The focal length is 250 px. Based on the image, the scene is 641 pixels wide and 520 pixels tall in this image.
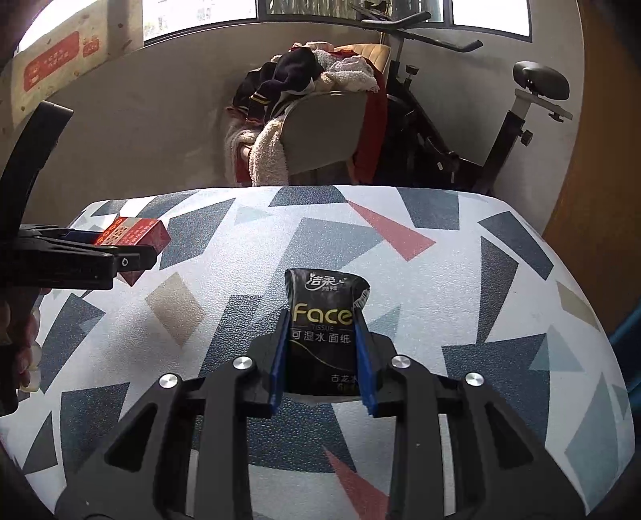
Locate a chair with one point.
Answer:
(321, 128)

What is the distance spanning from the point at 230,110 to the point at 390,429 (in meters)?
1.06

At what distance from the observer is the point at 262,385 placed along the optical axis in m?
0.07

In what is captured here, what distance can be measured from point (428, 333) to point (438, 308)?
0.093ft

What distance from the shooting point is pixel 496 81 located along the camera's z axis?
0.61 metres

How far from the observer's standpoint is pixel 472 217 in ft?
0.96

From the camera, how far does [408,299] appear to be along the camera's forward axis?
7.91 inches

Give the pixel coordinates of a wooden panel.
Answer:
(601, 180)

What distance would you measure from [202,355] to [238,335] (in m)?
0.04

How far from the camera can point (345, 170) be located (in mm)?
846

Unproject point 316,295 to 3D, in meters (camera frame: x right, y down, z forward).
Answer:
(-0.002, 0.018, 0.114)

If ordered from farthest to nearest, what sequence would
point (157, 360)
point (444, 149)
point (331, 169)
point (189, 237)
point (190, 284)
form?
point (331, 169), point (444, 149), point (189, 237), point (190, 284), point (157, 360)

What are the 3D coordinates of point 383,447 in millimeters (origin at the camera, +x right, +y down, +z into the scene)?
(38, 116, 113)

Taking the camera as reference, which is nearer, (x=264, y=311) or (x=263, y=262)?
(x=264, y=311)

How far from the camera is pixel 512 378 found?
0.13 m

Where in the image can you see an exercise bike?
[521, 120]

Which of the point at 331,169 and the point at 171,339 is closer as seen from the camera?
the point at 171,339

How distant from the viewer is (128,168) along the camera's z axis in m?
0.81

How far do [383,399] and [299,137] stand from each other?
675 mm

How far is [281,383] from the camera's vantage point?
8.3 centimetres
